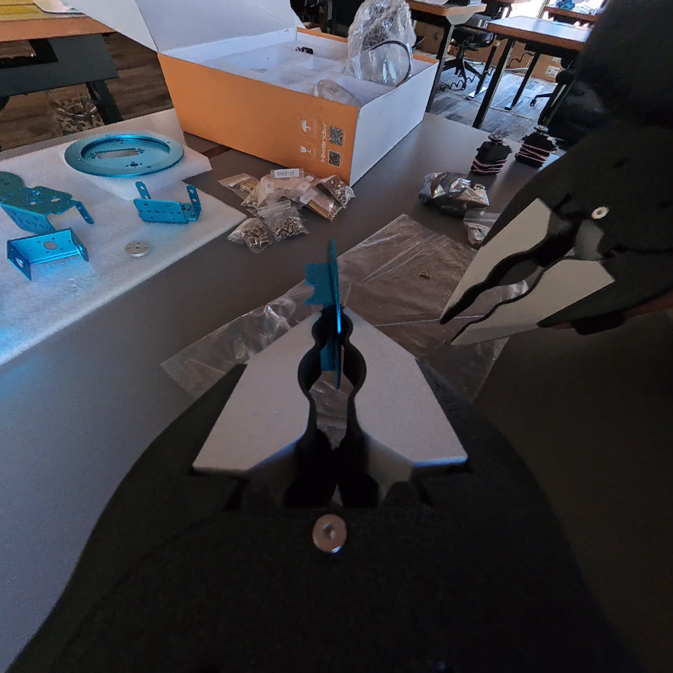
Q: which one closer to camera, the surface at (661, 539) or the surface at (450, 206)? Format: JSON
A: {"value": "surface at (661, 539)"}
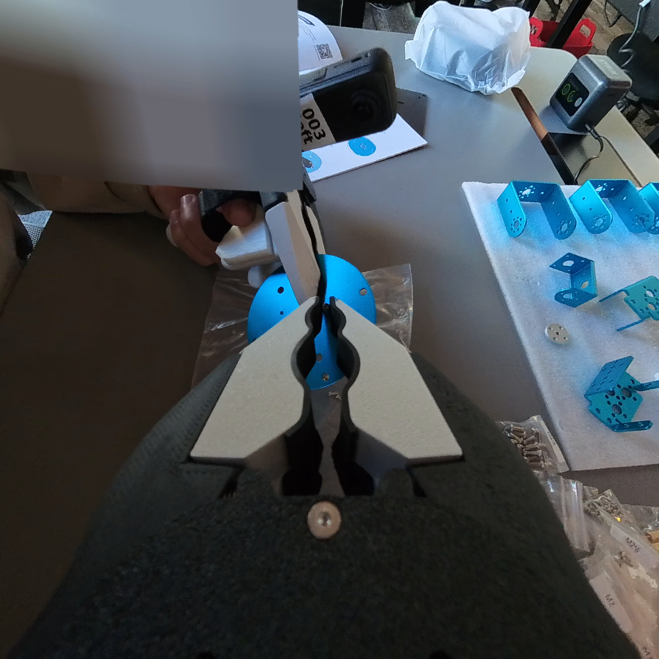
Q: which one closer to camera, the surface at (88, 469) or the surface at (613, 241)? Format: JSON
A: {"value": "surface at (88, 469)"}
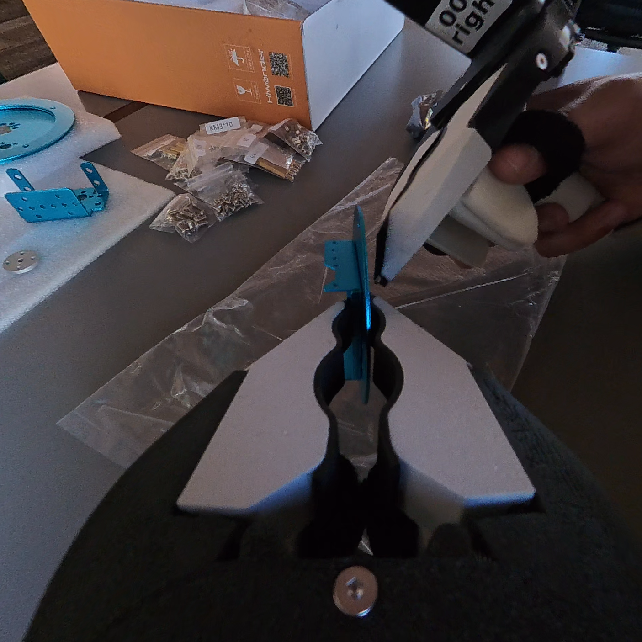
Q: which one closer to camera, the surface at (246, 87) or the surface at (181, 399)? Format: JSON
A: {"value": "surface at (181, 399)"}
